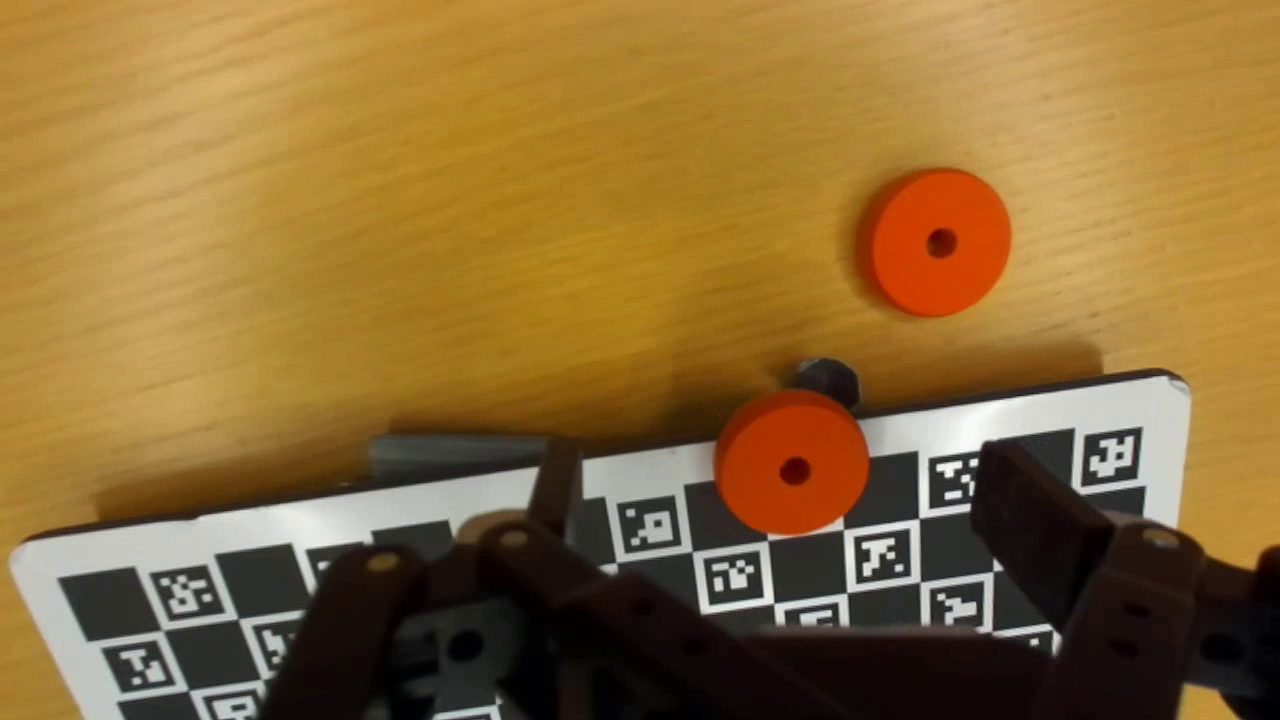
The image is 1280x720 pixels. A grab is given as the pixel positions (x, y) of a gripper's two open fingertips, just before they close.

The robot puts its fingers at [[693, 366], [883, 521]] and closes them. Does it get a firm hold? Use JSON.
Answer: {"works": true}

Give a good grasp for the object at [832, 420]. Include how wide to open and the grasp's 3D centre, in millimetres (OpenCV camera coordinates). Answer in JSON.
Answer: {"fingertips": [[680, 507], [894, 398]], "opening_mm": 59, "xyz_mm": [35, 22, 182]}

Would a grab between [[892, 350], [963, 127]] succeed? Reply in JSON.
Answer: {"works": true}

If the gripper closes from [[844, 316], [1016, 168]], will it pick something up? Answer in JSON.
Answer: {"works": true}

